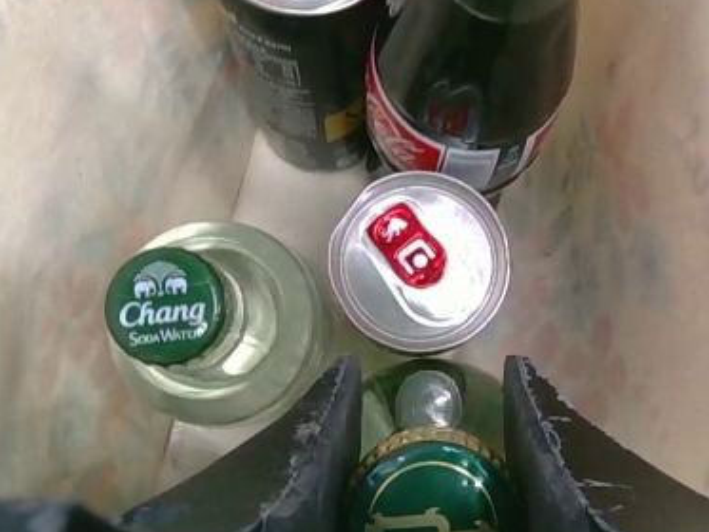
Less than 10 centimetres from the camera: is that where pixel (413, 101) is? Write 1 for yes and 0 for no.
0

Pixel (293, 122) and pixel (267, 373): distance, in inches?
The distance separating pixel (293, 122) and pixel (267, 373) is roughly 4.5 inches.

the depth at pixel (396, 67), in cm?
Along the camera's viewing axis, pixel (396, 67) is 19.5 centimetres out.

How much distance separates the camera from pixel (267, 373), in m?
Pixel (267, 373) appears at a camera distance of 0.207 metres.

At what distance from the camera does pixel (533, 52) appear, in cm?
Pixel (533, 52) is at a depth of 17.0 centimetres.

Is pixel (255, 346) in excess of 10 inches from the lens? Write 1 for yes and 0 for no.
0

